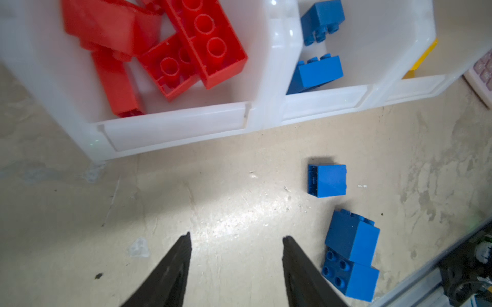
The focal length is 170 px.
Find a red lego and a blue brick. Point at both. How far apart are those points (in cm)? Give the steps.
Red lego: pixel (125, 105), depth ≈ 11.3 cm
Blue brick: pixel (352, 236), depth ≈ 17.7 cm
Difference in the image plane ≈ 22.1 cm
Depth difference = 17.7 - 11.3 = 6.4 cm
Total distance = sqrt(difference in the image plane^2 + depth difference^2) = sqrt(22.1^2 + 6.4^2) = 23.0 cm
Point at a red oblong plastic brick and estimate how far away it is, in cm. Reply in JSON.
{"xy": [198, 19], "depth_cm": 11.4}
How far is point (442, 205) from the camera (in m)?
0.26
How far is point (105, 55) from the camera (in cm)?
10.9
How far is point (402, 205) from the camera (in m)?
0.24
